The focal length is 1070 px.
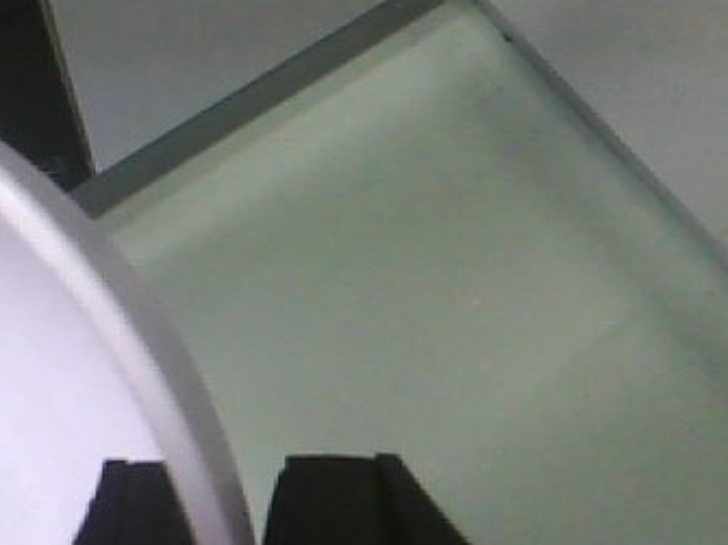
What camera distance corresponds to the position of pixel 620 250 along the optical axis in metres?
1.26

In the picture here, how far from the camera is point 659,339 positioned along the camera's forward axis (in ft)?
4.02

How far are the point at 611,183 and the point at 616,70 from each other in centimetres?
23.9

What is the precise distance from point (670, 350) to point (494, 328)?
0.19 meters

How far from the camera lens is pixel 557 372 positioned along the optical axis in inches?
47.20

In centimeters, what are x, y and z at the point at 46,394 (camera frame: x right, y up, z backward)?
(-4.2, -1.6, -14.0)

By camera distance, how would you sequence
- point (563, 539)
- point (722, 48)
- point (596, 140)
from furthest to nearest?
1. point (596, 140)
2. point (563, 539)
3. point (722, 48)

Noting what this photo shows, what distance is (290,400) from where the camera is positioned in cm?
114.9

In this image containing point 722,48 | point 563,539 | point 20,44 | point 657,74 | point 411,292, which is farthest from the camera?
point 411,292

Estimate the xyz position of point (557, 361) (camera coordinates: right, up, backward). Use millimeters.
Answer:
(208, -97, -1203)

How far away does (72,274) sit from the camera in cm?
9.0

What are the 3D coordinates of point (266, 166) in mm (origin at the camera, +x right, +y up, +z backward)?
(-114, 124, -1246)

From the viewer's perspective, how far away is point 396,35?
1.33 metres

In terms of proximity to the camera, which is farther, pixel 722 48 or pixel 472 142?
pixel 472 142

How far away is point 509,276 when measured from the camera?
4.052 feet

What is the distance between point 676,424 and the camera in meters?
1.19

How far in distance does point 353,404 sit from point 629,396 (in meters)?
0.30

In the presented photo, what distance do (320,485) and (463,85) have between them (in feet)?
4.10

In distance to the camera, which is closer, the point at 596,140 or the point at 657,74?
the point at 657,74

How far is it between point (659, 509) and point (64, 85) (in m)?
0.73

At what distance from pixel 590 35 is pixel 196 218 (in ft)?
1.51

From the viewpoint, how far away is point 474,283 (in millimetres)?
1228
